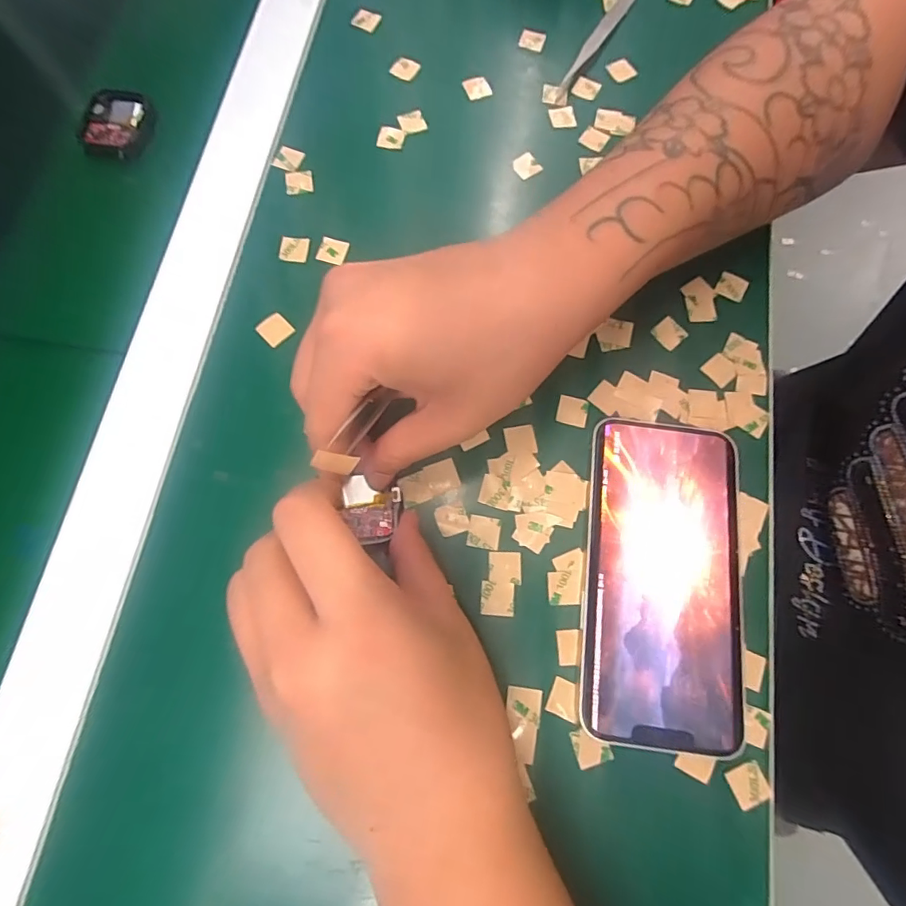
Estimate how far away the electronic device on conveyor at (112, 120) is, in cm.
29.9
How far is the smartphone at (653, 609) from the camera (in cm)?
22.9
